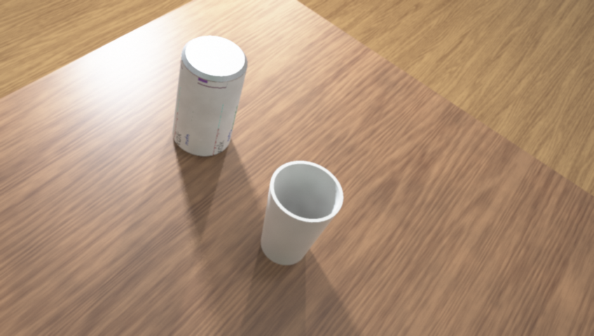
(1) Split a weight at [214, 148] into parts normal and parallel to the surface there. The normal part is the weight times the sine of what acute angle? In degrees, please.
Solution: 0
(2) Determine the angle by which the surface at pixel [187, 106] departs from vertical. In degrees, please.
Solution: 0
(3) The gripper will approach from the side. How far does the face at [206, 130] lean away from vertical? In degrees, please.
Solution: 0
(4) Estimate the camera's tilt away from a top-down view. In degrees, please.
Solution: 41
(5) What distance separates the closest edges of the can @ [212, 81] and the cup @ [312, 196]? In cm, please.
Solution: 10
